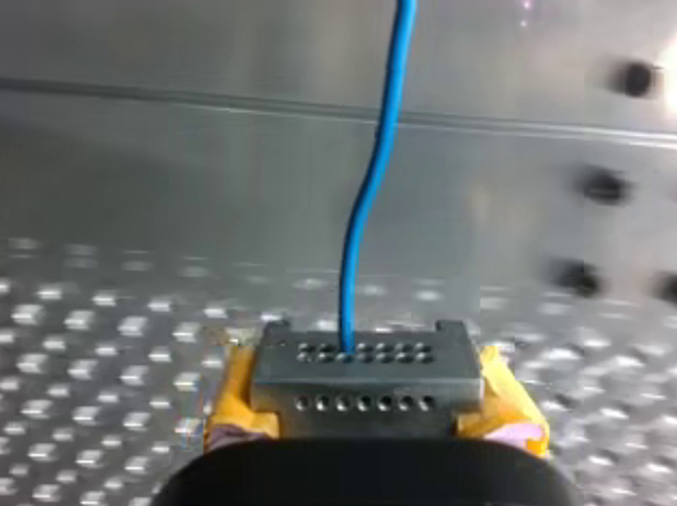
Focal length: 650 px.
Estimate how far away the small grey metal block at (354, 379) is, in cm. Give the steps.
Actual size ≈ 4.0 cm
Endpoints: (251, 379), (481, 379)
Apparent size = 481 − 251 = 230 px
Depth = focal length × actual size ÷ apparent size = 650 × 4.0 ÷ 230 = 11.3 cm
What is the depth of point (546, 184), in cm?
19.5
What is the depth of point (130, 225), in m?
0.217
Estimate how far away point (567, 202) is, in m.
0.196
